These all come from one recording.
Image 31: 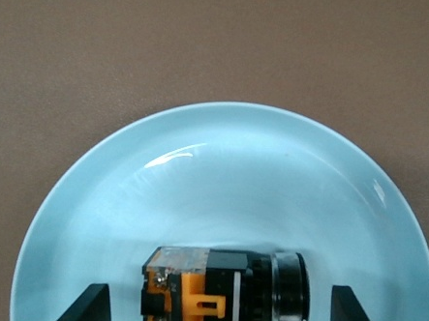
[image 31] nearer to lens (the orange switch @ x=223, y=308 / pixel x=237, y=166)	the orange switch @ x=223, y=308
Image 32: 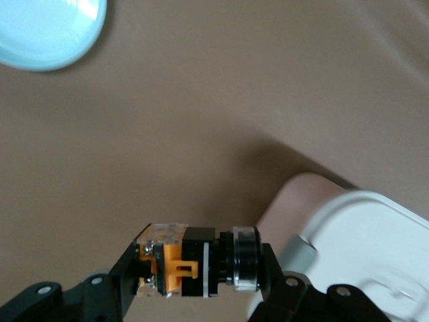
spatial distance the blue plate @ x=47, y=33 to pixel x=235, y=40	23.5 cm
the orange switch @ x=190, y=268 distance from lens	13.0 cm
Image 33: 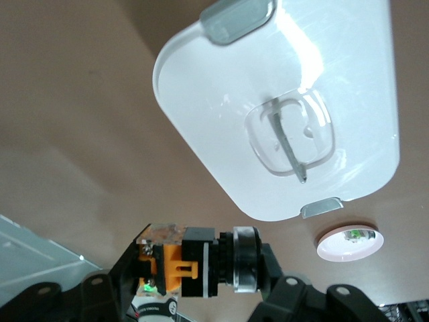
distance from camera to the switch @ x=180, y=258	12.9 cm
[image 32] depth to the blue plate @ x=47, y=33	31.6 cm
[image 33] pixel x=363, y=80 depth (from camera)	26.6 cm
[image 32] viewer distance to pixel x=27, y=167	36.9 cm
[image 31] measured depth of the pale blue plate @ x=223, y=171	17.3 cm
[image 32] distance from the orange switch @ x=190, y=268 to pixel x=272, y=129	30.6 cm
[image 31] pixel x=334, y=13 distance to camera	17.8 cm
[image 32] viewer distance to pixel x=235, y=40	35.4 cm
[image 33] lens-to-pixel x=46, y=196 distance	62.7 cm
